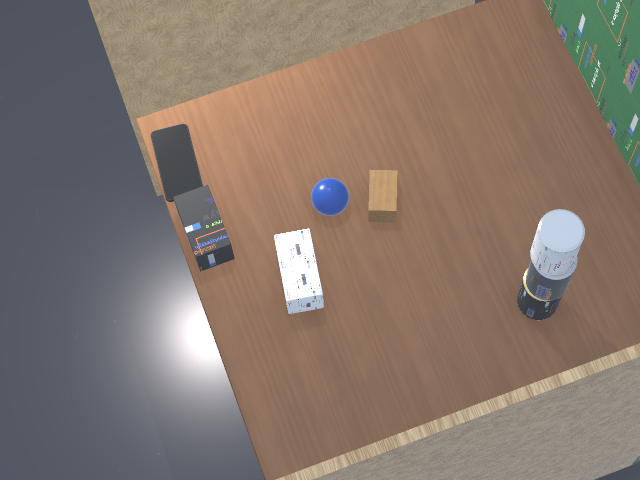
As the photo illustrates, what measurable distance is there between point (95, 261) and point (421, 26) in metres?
1.213

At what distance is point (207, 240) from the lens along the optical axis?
2364 millimetres

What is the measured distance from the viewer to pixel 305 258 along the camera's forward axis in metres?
2.345

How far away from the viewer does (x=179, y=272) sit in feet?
11.085

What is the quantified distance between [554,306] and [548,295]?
0.083 meters

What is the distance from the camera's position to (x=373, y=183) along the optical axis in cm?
241.7

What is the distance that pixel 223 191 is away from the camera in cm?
248.1

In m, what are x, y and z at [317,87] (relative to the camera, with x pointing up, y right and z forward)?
(0.297, -0.005, 2.559)

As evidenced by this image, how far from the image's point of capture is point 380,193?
7.904 ft

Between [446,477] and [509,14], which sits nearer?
[446,477]

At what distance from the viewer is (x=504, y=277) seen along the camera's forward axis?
2397 mm

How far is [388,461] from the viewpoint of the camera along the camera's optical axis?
2118mm

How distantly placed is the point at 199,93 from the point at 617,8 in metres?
1.134

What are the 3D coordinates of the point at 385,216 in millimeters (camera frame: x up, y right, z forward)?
(43, 121, 2420)

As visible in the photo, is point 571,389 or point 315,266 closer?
point 571,389

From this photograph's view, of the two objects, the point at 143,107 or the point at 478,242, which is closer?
the point at 478,242

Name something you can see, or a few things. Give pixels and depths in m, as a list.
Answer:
- block [382, 196]: 2.407 m
- ball [330, 196]: 2.396 m

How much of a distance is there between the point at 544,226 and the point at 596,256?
0.368 m
